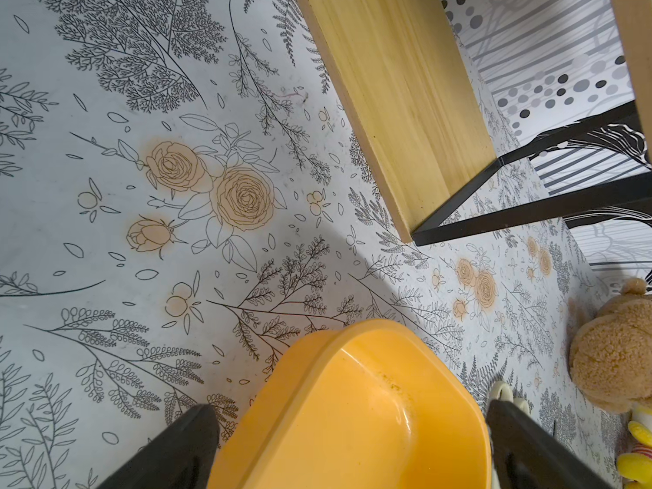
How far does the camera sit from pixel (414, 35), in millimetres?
293 millimetres

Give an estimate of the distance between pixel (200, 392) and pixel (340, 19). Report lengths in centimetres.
27.3 centimetres

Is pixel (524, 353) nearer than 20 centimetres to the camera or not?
Nope

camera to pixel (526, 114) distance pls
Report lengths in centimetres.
41.0 centimetres

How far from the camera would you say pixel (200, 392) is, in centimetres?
16.6 centimetres

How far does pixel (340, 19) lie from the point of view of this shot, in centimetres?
24.3 centimetres

